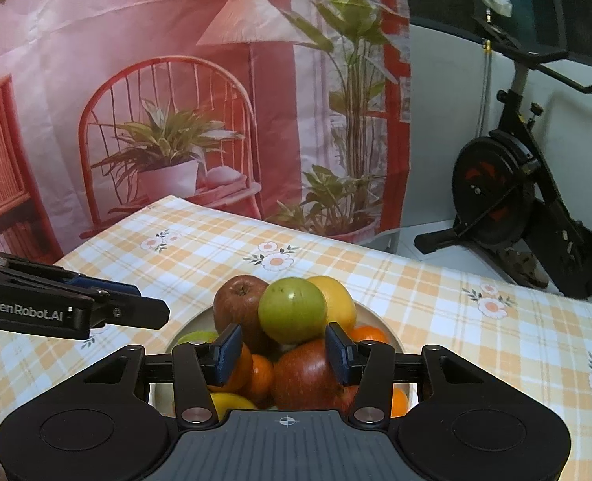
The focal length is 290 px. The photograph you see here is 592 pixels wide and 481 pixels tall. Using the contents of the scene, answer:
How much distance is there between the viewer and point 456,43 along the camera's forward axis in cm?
97.7

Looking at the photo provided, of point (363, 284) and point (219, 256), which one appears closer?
point (363, 284)

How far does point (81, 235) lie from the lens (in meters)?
0.562

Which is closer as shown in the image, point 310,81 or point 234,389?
point 234,389

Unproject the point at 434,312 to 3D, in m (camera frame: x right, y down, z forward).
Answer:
(0.144, 0.072, 0.274)

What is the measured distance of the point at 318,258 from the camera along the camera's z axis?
37.0 cm

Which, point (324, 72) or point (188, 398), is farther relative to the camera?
point (324, 72)

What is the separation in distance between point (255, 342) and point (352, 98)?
2.305 ft

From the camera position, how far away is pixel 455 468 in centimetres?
3.5

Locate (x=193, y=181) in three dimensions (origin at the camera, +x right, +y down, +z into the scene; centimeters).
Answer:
(-23.5, -13.9, 63.9)

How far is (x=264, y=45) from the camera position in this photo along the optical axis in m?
0.556

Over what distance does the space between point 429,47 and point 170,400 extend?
141.8 centimetres

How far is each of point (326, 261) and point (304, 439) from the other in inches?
12.44

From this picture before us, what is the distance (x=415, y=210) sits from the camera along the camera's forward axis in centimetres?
135.5

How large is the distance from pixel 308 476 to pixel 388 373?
0.139 feet

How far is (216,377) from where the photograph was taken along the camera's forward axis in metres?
0.089

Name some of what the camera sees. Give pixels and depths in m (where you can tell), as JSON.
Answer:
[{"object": "orange", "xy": [370, 334]}, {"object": "red apple", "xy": [307, 375], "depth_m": 0.161}]

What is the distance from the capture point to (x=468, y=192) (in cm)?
113.1
